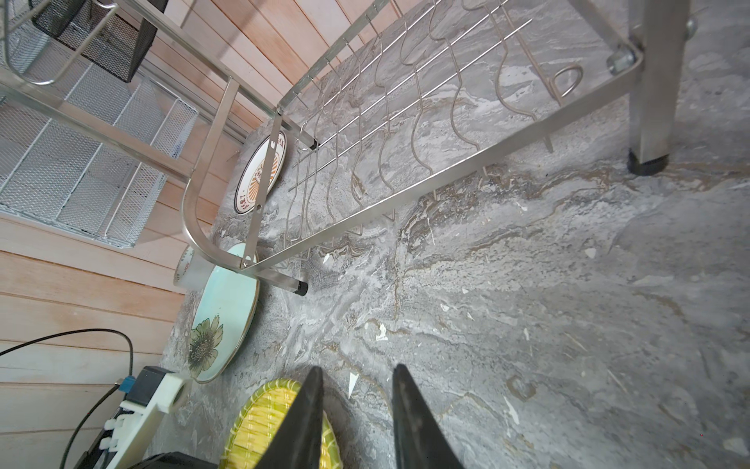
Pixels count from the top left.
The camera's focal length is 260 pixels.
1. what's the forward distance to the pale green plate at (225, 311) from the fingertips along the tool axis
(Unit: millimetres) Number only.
268
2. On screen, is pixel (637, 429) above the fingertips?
no
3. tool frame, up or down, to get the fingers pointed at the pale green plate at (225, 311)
down
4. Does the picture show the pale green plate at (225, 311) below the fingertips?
no
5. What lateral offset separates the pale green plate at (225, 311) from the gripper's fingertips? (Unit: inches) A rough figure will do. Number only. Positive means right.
-8
